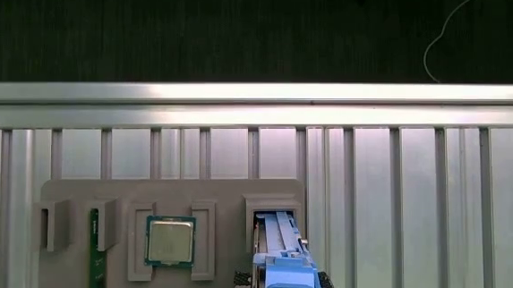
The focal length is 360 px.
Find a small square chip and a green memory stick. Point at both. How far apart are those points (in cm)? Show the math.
Small square chip: at (170, 240), depth ≈ 26.5 cm
Green memory stick: at (95, 274), depth ≈ 25.6 cm
Difference across the image ≈ 5.7 cm
Depth difference = 26.5 - 25.6 = 0.9 cm
Distance = √(difference across the image² + depth difference²) = √(5.7² + 0.9²) = 5.8 cm
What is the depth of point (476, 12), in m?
1.16
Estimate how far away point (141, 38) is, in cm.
108.7
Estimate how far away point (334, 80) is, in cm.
111.7
